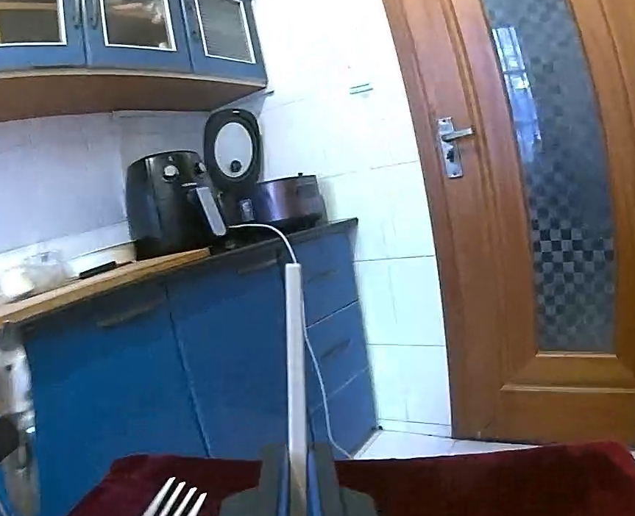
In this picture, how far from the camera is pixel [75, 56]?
~92 centimeters.
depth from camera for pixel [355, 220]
~150 centimeters.
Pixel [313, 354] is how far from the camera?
~128 centimeters.
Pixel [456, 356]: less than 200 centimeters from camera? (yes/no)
Yes.
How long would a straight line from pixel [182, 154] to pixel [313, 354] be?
~68 centimeters.
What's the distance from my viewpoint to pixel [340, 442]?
~136 centimeters.
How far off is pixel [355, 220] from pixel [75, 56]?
~99 centimeters.
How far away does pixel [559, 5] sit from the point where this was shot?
~100 centimeters.
